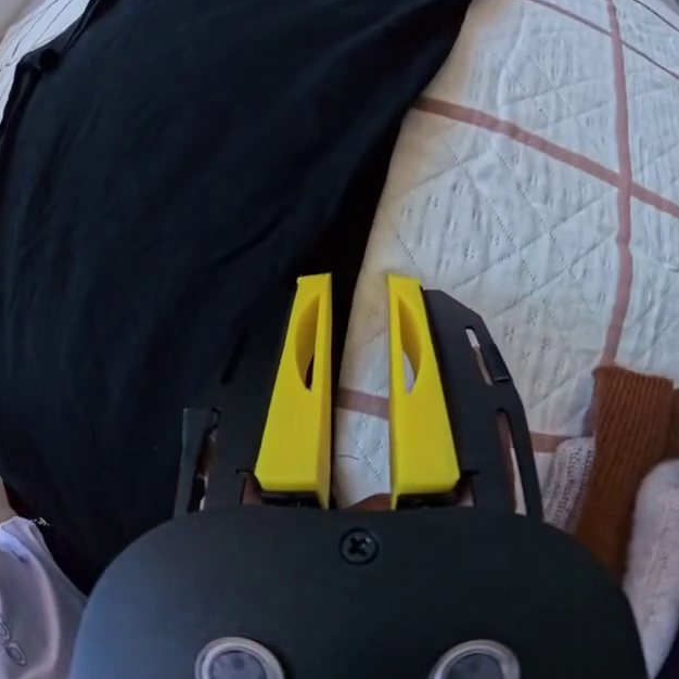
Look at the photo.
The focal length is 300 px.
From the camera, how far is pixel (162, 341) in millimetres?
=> 186 millimetres.
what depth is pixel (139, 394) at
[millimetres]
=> 190 millimetres.
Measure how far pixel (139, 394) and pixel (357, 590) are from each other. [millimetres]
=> 207 millimetres.
